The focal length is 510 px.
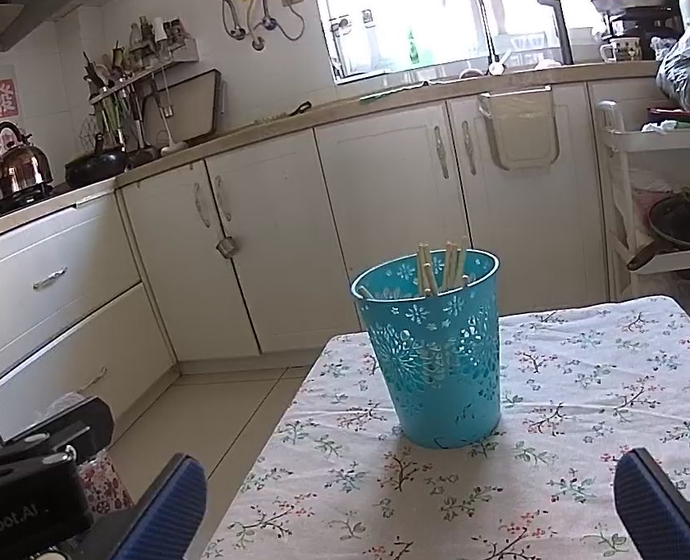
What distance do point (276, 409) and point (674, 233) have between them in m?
1.171

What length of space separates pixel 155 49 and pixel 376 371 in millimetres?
1810

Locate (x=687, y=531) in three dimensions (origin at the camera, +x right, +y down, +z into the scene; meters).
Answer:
(0.061, 0.045, 0.067)

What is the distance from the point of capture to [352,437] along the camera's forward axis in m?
0.498

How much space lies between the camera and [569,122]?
1.138m

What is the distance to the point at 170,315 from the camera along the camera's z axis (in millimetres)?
1706

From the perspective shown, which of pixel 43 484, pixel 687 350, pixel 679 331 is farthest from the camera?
pixel 679 331

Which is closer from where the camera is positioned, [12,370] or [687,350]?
[687,350]

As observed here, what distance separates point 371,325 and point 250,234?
3.728ft

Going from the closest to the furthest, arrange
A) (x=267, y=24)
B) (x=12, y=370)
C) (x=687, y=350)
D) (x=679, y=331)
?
(x=687, y=350) < (x=679, y=331) < (x=12, y=370) < (x=267, y=24)

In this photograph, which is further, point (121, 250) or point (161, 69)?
point (161, 69)

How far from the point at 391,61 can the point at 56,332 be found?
57.50 inches

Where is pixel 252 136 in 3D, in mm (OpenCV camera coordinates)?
(-273, -413, 1405)

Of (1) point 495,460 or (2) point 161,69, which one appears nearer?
(1) point 495,460

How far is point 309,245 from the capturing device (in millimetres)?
1469

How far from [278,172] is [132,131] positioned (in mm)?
916

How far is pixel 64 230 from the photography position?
1353 millimetres

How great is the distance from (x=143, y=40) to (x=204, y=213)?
95.4cm

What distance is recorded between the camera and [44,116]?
183.1 centimetres

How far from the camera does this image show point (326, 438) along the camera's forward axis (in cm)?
50.5

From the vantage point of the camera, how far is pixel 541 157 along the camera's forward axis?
1107mm

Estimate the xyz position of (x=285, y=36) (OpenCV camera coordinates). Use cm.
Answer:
(-25.0, -93.9, 178.6)

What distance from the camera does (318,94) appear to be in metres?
1.837
